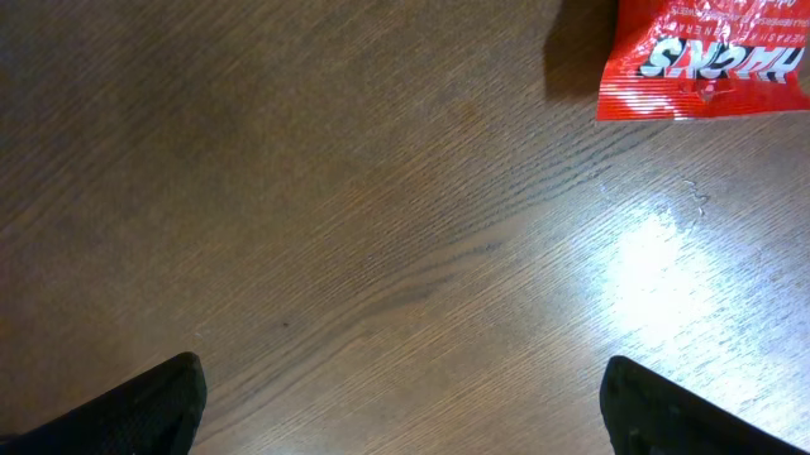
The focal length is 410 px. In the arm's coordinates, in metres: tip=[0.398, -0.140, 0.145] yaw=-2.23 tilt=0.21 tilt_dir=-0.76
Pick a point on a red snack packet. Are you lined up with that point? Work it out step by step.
Red snack packet: pixel (706, 54)
Going straight down, the gripper lands at: (396, 229)
Error right in the image ≈ 0.149 m
Error up in the image ≈ 0.094 m
Image right, in the arm's axes = (cos(yaw), sin(yaw)) = (cos(-2.23), sin(-2.23)) = (-0.612, -0.790)
Image up, in the arm's axes = (-sin(yaw), cos(yaw)) = (0.790, -0.612)
Move = error right × image right + error up × image up = 0.149 × (-0.612, -0.790) + 0.094 × (0.790, -0.612) = (-0.017, -0.175) m
Target = tip + move = (0.398, -0.140) + (-0.017, -0.175) = (0.381, -0.315) m
Length of the move = √((-0.017)² + (-0.175)²) = 0.176 m
Lined up (within 0.02 m)? 0.176 ≥ 0.02, so no
